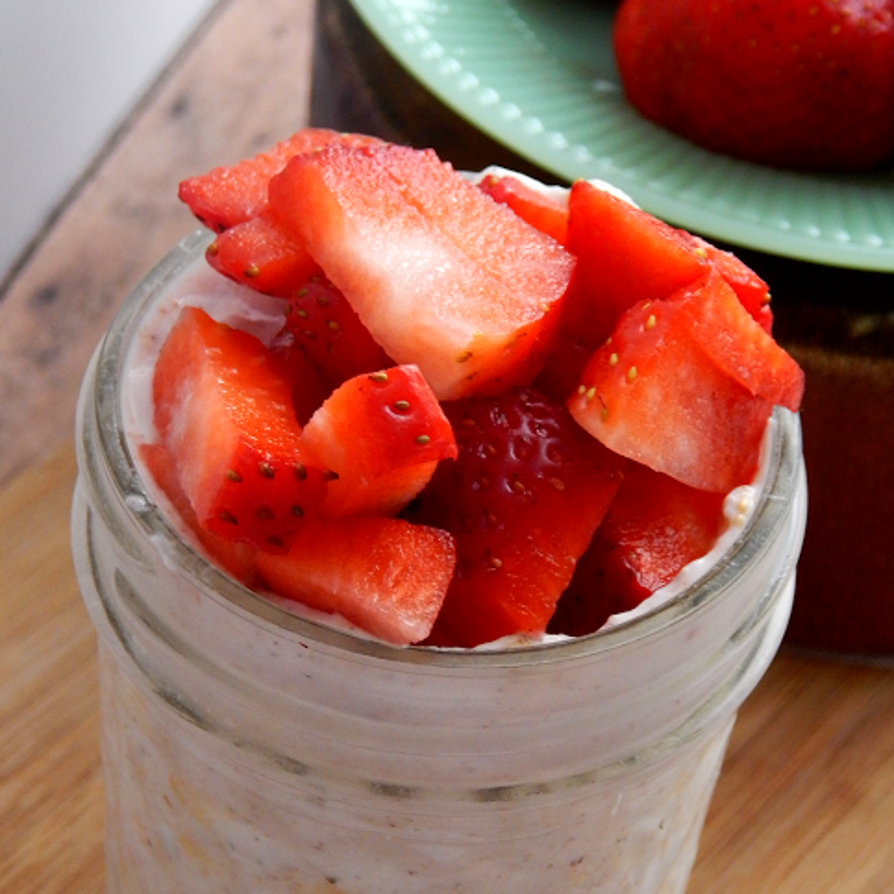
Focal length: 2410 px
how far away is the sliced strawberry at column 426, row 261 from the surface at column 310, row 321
approx 1.2 cm
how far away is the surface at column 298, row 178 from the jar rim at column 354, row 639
approx 4.6 cm
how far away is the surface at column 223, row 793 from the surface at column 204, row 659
approx 1.8 cm
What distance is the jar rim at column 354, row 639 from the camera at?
About 21.5 cm from the camera.
